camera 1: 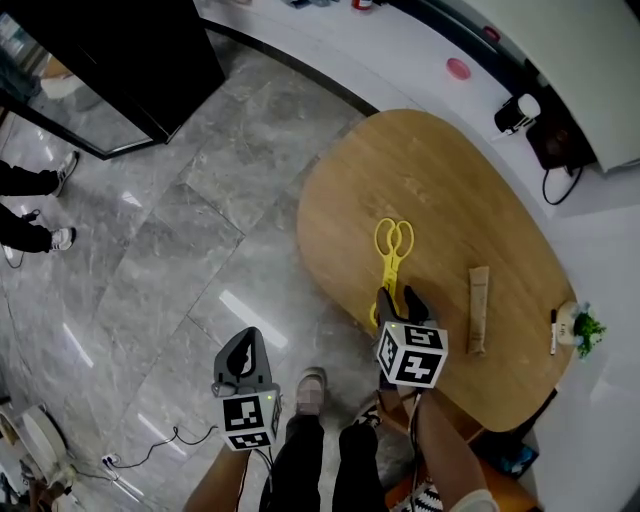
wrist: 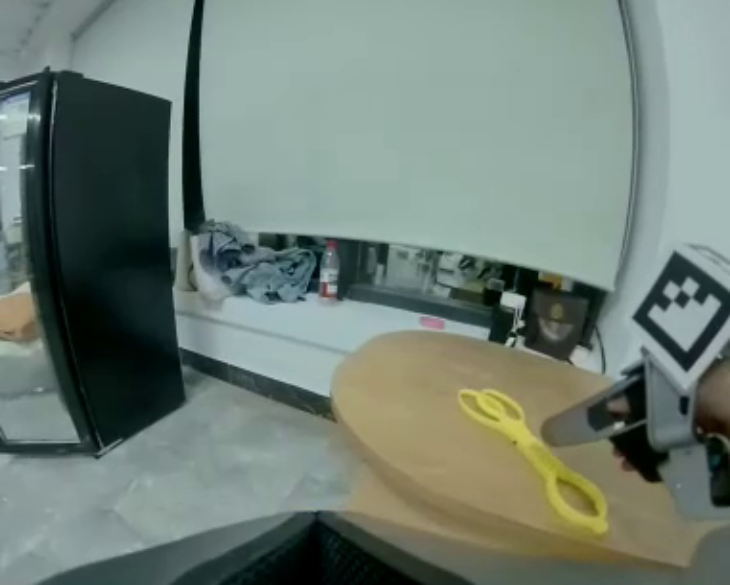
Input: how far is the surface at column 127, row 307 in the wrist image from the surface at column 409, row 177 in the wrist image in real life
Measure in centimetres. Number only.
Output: 95.3
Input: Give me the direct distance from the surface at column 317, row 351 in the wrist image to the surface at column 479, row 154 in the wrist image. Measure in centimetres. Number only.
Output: 79.8
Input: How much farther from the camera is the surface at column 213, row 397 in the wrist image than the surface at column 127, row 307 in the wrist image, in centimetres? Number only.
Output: 31.6
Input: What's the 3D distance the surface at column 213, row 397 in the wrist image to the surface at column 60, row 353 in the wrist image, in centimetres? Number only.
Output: 60.9
